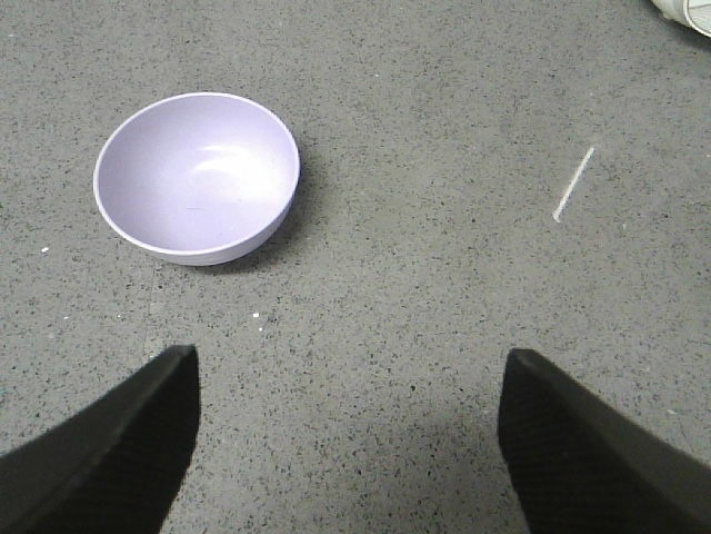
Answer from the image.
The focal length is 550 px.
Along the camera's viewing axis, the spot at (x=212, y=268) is 0.395 metres out.
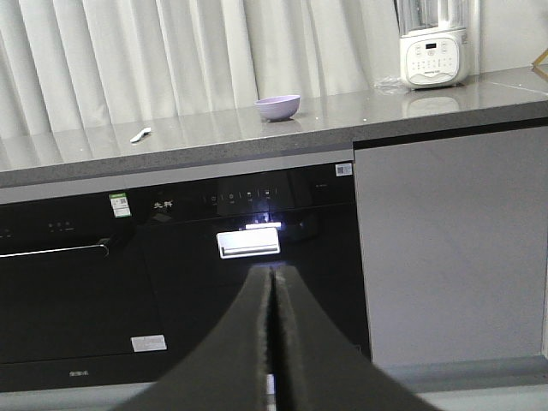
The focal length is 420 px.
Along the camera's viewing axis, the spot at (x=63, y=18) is 1.577 metres out.
